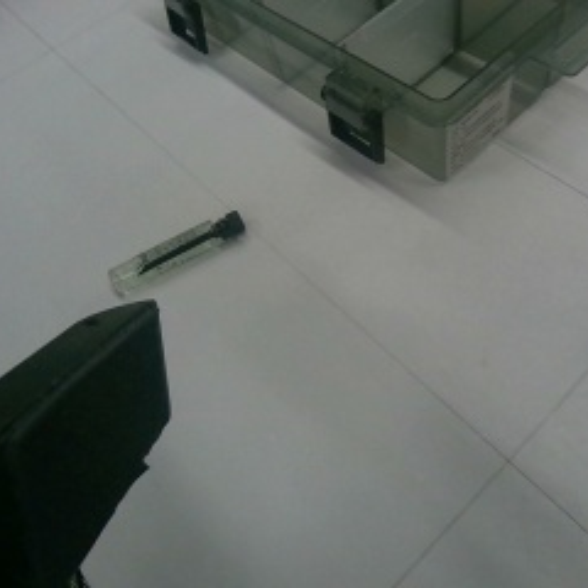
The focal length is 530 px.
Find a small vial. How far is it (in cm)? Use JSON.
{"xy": [199, 238], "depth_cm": 19.9}
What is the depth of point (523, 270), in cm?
18.3
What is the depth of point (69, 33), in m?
0.29
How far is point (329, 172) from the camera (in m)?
0.21
